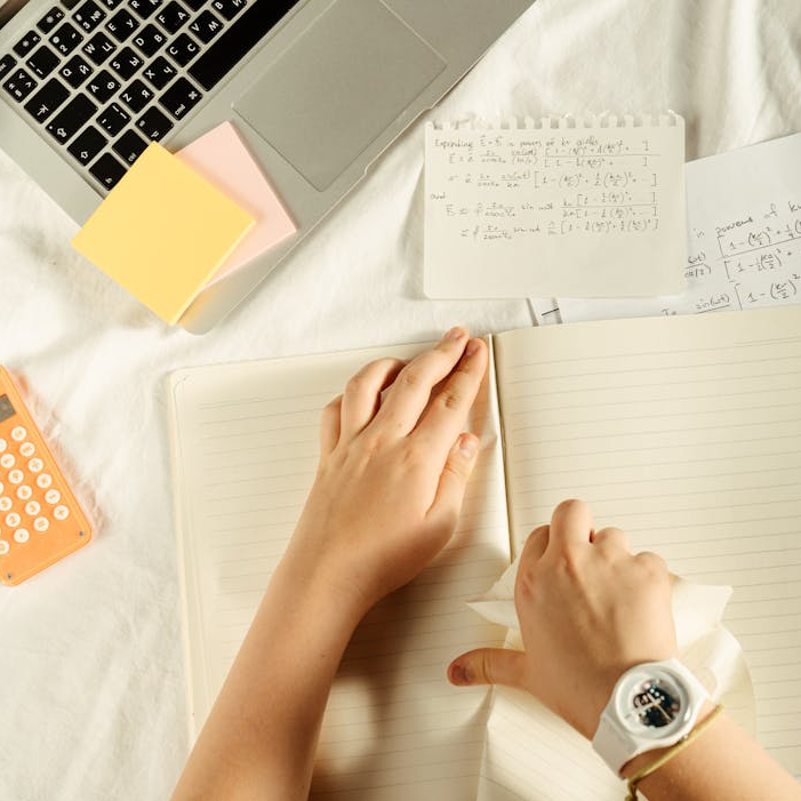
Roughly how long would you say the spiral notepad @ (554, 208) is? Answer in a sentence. The length of the spiral notepad @ (554, 208) is about 14 centimetres.
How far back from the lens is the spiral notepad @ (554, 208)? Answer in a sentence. Along the camera's viewing axis, the spiral notepad @ (554, 208) is 68 centimetres out.
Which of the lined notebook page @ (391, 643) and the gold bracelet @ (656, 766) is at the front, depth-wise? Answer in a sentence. Of the lined notebook page @ (391, 643) and the gold bracelet @ (656, 766), the one in front from the camera's view is the gold bracelet.
